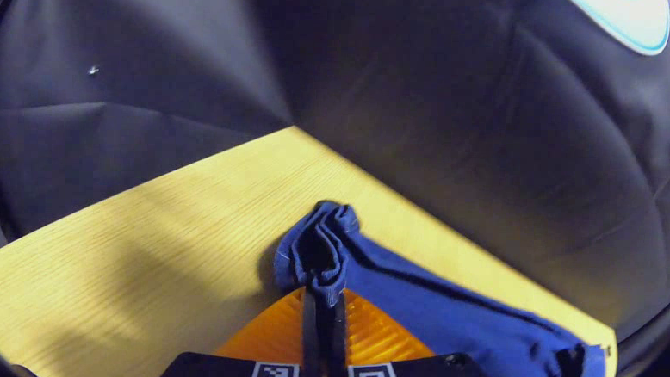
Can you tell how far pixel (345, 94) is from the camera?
11.5 inches.
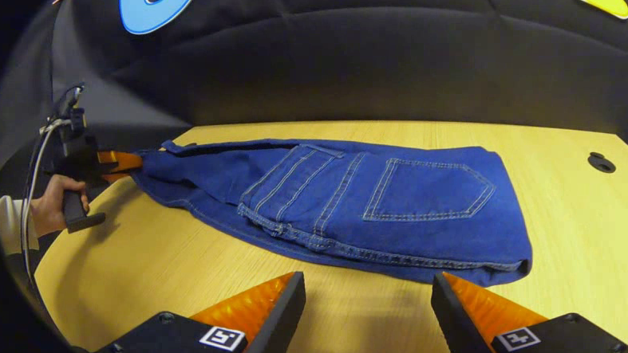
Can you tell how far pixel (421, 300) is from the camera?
6.7 inches.
